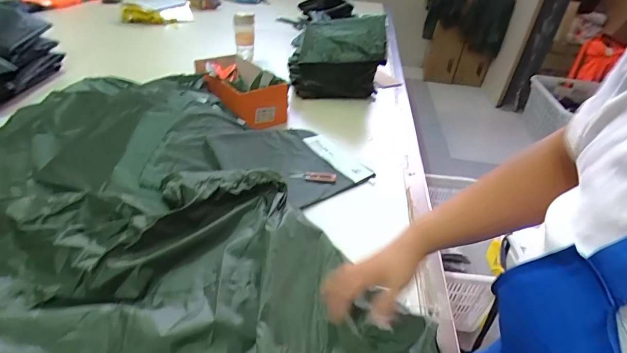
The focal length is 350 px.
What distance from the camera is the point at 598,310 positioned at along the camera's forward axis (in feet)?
0.559

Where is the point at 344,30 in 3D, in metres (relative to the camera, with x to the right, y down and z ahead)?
(0.110, -0.514, 1.227)

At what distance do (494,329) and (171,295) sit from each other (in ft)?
4.015

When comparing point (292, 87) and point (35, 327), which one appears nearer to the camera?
point (35, 327)

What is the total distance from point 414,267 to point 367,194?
585mm

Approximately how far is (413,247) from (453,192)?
1449mm

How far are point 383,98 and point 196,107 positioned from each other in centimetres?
80.0

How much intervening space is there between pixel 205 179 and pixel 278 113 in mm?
545

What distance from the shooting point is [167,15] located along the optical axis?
67.94 inches

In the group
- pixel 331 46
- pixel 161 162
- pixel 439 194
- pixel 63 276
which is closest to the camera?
pixel 63 276

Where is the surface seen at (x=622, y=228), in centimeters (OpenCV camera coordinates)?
(15.9, 2.7, 17.9)

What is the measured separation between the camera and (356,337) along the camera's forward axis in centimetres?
48.8

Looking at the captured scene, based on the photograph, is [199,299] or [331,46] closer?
[199,299]

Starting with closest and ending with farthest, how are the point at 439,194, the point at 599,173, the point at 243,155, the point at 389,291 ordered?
the point at 599,173
the point at 389,291
the point at 243,155
the point at 439,194

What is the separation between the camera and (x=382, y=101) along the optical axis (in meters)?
1.380

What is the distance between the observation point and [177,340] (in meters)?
0.461

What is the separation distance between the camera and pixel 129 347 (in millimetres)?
450

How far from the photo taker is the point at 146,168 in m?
0.679

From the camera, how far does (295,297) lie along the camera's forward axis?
524mm

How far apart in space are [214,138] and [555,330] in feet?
2.311

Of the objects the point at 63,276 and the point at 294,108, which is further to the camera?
the point at 294,108

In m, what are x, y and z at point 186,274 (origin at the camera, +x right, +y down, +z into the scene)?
(-0.202, 0.156, 0.555)

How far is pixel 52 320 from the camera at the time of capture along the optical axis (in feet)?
1.510
